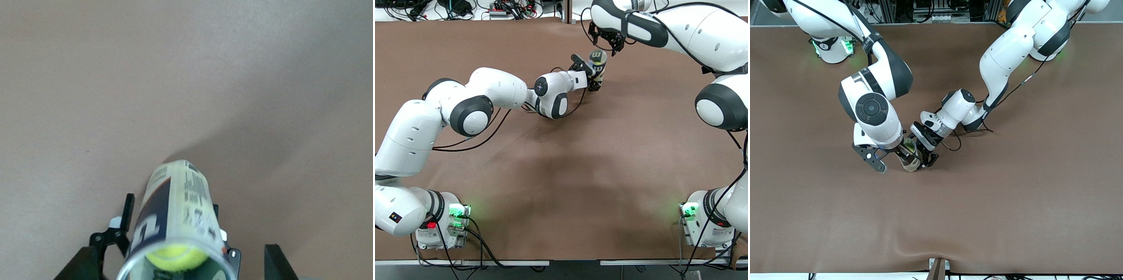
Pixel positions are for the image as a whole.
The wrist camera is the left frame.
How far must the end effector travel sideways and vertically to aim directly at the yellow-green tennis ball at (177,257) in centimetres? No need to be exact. left: 1; down: 5
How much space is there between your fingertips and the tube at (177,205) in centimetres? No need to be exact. 7
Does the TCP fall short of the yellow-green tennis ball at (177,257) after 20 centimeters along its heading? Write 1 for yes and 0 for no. 0
